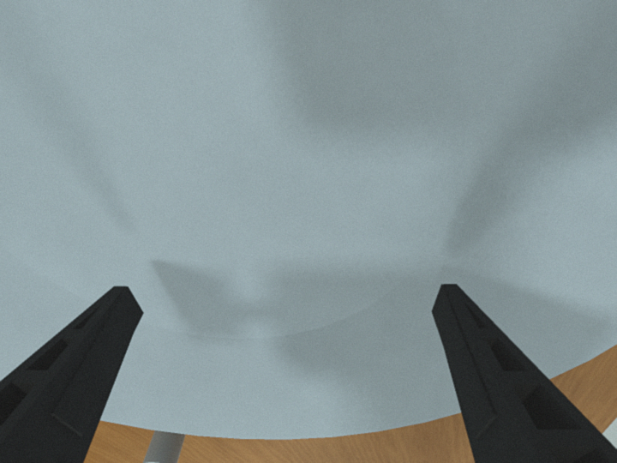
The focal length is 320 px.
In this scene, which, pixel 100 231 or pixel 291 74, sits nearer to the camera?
pixel 291 74

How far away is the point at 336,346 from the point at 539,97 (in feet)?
0.33

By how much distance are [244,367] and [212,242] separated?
0.223 feet

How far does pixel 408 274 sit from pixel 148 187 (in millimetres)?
81

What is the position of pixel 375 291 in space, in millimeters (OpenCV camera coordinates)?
(23, 21, 108)

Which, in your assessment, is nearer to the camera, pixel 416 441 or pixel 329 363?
pixel 329 363

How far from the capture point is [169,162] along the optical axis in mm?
79

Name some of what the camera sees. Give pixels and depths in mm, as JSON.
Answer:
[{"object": "plate", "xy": [307, 197], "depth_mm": 84}, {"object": "cap", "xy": [164, 447], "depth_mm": 160}]

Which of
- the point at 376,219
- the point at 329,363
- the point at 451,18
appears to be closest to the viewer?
the point at 451,18

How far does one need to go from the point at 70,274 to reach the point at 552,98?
143 millimetres

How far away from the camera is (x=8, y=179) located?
8.4cm

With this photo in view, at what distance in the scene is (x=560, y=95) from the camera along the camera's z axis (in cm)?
6.1

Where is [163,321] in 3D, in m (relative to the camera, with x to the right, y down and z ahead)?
(-0.057, 0.036, 0.124)

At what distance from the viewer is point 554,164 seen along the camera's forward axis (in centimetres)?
6.9

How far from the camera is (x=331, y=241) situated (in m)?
0.09

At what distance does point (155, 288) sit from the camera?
0.365ft

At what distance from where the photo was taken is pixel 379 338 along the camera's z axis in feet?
0.39

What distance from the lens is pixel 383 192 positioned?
82 mm
